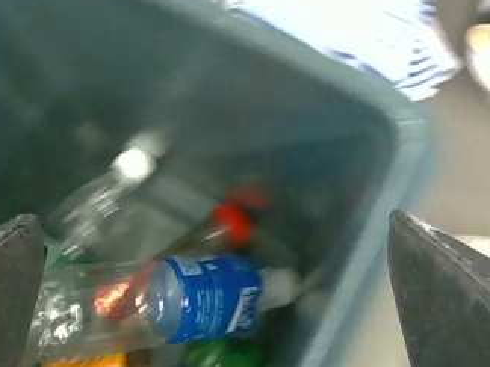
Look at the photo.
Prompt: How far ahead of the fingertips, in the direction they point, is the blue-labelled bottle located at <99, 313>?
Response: about 0.098m

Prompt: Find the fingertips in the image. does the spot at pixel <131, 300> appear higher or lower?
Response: lower

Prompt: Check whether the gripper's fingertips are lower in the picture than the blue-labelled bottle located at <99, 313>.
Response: no

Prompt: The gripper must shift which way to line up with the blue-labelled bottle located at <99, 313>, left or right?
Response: left

